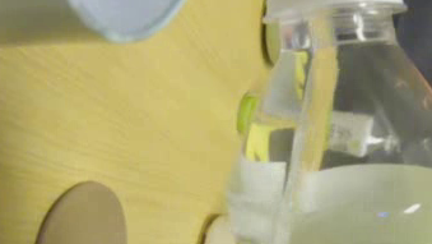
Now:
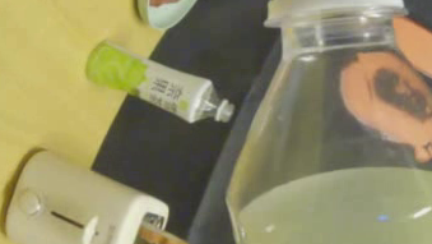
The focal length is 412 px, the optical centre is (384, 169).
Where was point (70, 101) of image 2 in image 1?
[229, 157]
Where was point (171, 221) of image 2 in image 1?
out of view
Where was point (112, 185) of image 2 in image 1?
hidden
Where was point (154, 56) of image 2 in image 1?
hidden
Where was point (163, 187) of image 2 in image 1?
hidden
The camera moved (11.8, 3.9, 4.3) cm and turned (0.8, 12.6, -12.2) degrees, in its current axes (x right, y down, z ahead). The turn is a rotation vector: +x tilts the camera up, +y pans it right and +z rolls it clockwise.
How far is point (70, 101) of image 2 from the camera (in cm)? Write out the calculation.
In image 1: (229, 157)
Lens distortion: too large to triangulate
Depth by eye ≈ 43.5 cm
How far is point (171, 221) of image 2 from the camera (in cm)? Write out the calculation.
In image 1: out of view, so can't triangulate
Depth by eye ≈ 67.5 cm
